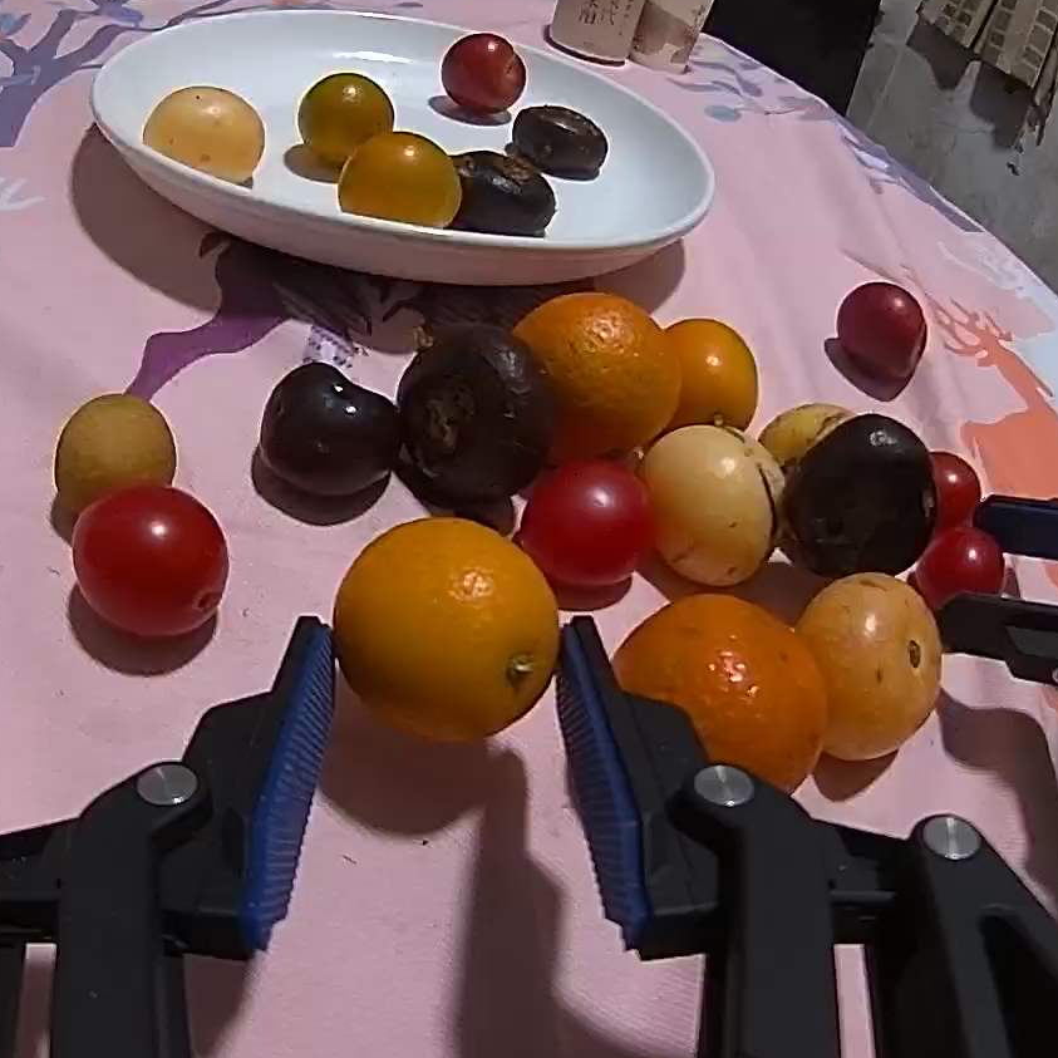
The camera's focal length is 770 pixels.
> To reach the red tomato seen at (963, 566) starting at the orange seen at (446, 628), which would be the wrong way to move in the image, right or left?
Left.
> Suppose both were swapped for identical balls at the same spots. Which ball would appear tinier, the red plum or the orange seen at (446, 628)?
The red plum.
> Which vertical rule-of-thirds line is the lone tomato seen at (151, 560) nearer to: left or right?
Left.
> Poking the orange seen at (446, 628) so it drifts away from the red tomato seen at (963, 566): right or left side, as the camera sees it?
Right.
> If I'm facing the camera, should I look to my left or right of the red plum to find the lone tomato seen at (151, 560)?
Right.
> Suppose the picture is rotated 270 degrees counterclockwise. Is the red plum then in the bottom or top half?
Bottom.
